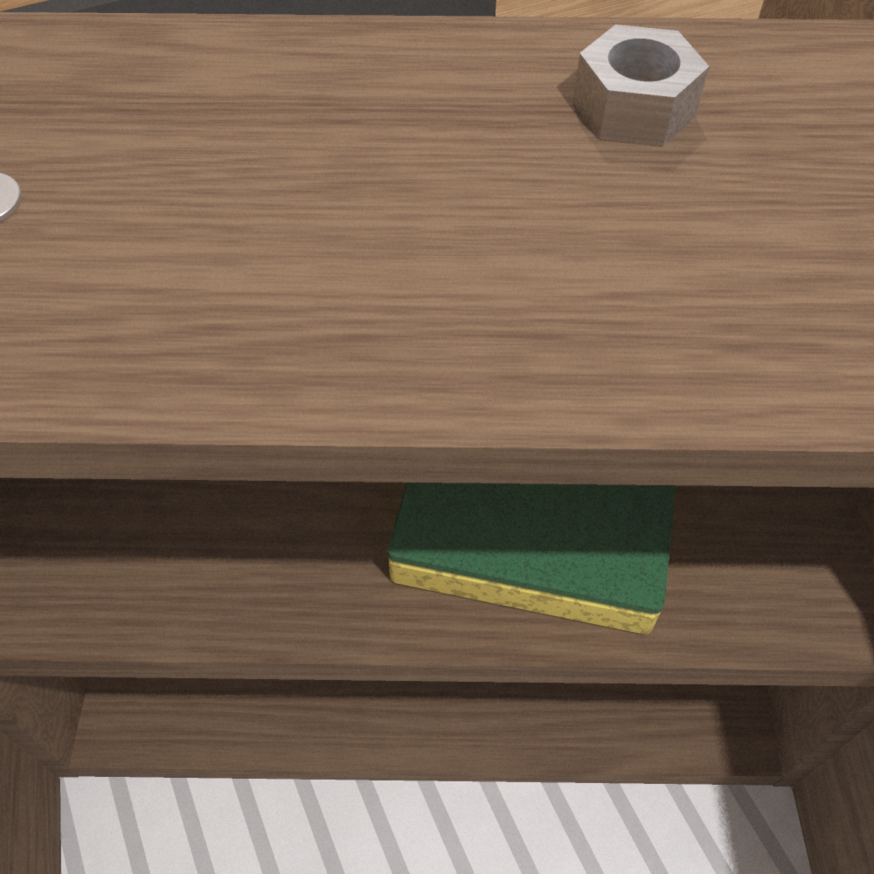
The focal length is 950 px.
<question>closest to cam between the sponge seen at (540, 547) and the nut seen at (635, 100)? Format: JSON</question>
<answer>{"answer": "nut"}</answer>
<question>Depth-wise, which is further back, the spot at pixel (840, 823) or the spot at pixel (396, 698)? Format: JSON</question>
<answer>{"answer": "spot at pixel (396, 698)"}</answer>
<question>What's the depth of the spot at pixel (28, 873) in this frame, in mm? Format: JSON</question>
<answer>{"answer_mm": 393}</answer>
